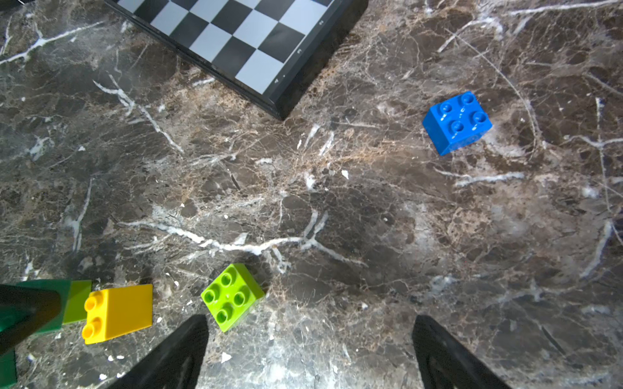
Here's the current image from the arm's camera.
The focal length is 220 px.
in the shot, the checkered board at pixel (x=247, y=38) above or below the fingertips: above
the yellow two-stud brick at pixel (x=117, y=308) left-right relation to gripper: left
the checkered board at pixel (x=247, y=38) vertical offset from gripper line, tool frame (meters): up by 0.121
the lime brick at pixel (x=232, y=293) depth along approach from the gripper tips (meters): 0.051
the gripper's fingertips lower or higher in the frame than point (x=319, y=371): higher
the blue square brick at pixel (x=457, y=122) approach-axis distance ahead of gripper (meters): 0.105
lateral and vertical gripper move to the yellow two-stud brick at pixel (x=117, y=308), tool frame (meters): left by 0.139, down by 0.050
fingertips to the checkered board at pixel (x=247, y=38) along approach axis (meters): 0.179
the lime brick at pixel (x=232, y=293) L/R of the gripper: left
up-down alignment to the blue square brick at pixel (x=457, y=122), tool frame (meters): up by 0.063
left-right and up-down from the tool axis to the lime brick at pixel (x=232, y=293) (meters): left by 0.056, down by 0.040
